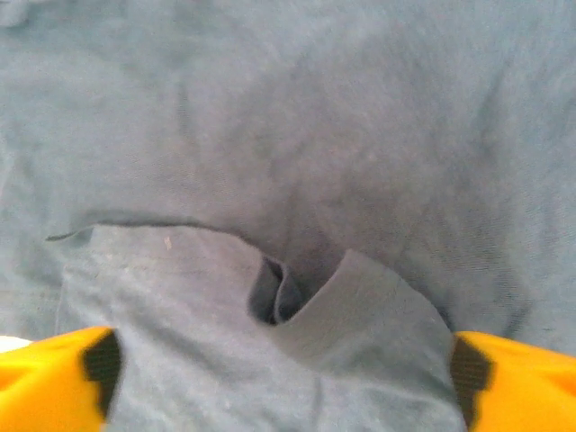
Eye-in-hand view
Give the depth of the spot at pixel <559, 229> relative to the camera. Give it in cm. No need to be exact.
10
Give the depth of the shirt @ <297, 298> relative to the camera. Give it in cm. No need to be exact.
13
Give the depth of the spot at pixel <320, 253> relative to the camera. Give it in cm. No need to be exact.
13
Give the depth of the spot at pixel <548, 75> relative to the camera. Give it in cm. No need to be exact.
9
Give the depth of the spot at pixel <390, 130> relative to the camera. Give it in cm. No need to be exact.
11
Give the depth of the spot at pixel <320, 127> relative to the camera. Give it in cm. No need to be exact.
12
